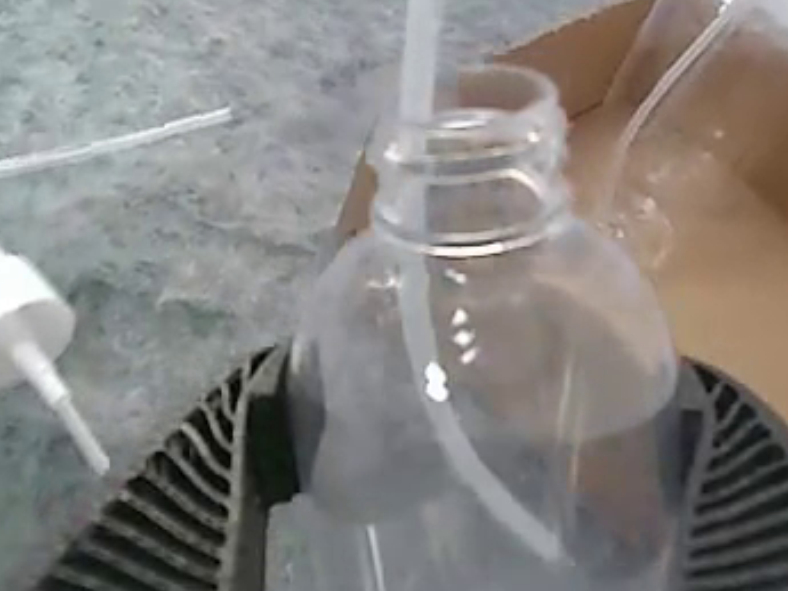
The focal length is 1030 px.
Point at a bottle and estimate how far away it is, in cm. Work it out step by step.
Pixel: (485, 416)
Edges: (291, 391), (674, 386)
Size in pixels = sqrt((674 - 291)^2 + (391 - 386)^2) = 383 px
Physical size: about 4.4 cm
Distance from the camera = focal length * physical size / size in pixels = 1030 * 4.4 / 383 = 11.8 cm
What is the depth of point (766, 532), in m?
0.093
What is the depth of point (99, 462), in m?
0.200
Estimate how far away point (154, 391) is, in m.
0.222
